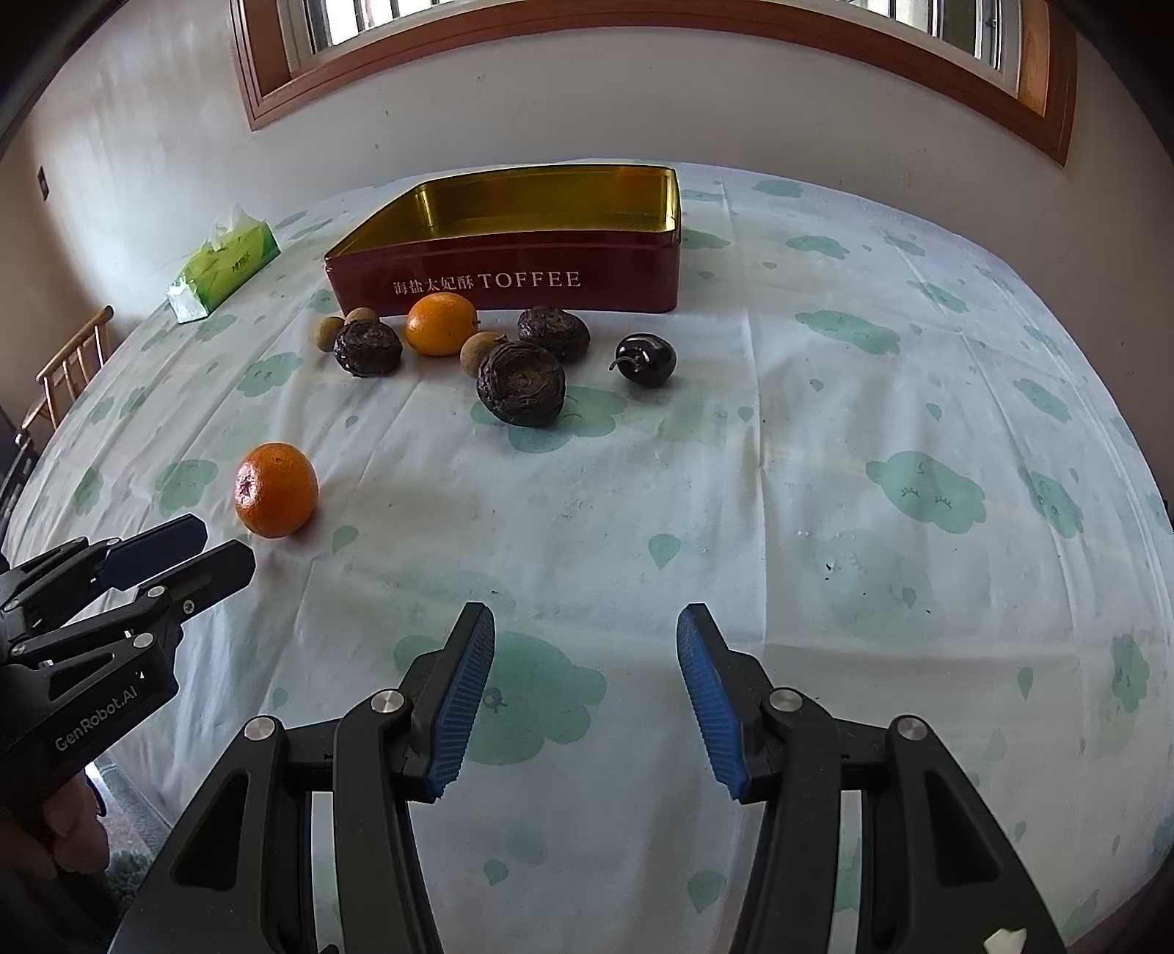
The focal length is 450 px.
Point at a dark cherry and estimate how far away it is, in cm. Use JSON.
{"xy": [646, 359], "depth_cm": 19.4}
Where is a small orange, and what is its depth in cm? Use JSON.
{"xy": [275, 494], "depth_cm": 14.9}
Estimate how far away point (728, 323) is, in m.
0.238
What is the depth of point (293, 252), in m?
0.408
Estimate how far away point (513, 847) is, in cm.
10.3
